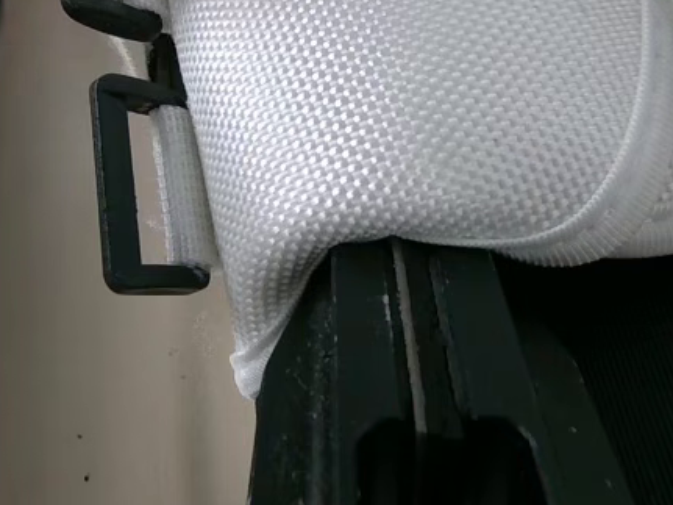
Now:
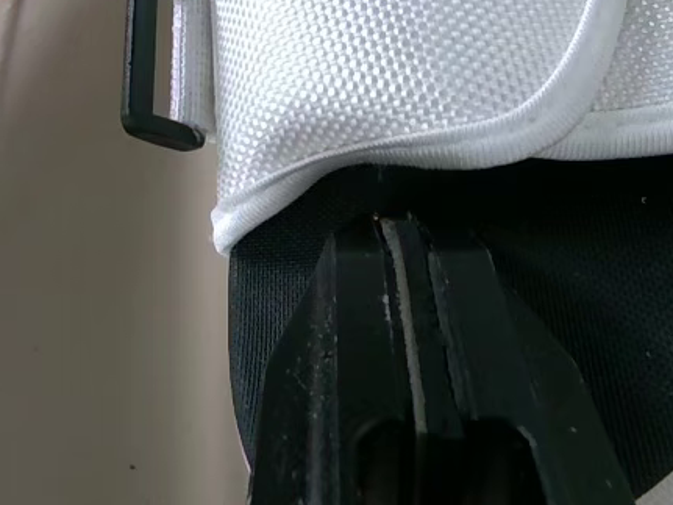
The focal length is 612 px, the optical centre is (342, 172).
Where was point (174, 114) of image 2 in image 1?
moved
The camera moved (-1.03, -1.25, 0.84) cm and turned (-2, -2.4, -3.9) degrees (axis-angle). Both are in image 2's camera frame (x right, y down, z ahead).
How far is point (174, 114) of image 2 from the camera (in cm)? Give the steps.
In image 1: it moved, so can't triangulate
Estimated depth ≈ 10.7 cm
